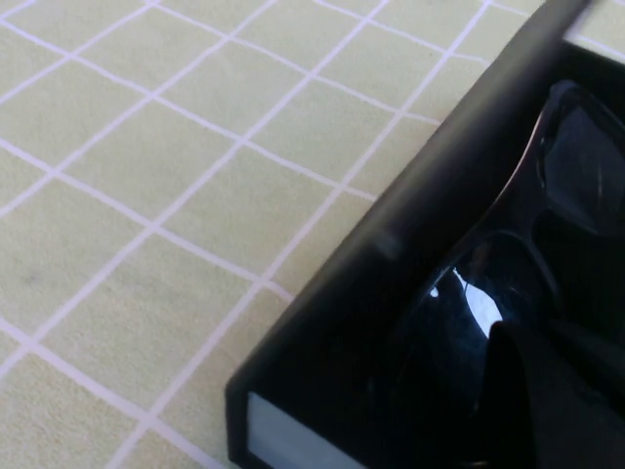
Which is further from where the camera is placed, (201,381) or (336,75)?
(336,75)

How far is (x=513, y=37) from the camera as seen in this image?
25.2 cm

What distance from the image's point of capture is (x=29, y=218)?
179mm

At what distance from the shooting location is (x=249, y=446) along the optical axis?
0.453 ft

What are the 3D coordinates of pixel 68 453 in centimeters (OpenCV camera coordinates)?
(-5.6, 4.9, 13.8)

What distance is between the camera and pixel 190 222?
18.3 cm

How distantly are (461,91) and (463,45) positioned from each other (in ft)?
0.106

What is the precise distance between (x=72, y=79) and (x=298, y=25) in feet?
0.311

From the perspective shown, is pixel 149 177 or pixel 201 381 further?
pixel 149 177

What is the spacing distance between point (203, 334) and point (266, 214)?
46 millimetres

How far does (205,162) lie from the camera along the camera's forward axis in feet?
0.653

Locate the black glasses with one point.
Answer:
(469, 313)

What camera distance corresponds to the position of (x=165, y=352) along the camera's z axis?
6.10 inches

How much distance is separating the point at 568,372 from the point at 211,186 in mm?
128

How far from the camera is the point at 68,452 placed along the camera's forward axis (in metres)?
0.138

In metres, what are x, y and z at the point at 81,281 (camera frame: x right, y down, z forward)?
(-0.064, 0.011, 0.167)

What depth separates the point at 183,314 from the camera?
0.162m
